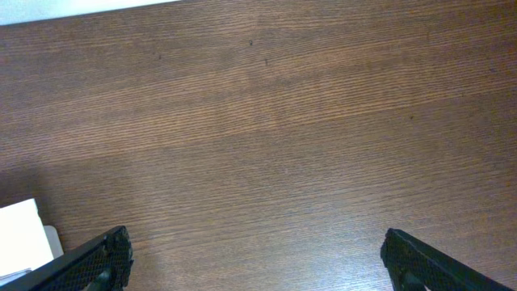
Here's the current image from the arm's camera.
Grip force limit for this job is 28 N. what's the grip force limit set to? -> 28 N
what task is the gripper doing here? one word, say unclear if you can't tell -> unclear
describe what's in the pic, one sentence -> Two dark gripper fingers reach in from the bottom corners over a brown wood-grain surface, with a white object partly in view at the left edge.
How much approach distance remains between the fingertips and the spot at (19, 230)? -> Approximately 9.8 centimeters.
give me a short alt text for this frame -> Gripper over a mostly bare wooden surface
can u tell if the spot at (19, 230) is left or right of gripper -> Easy: left.
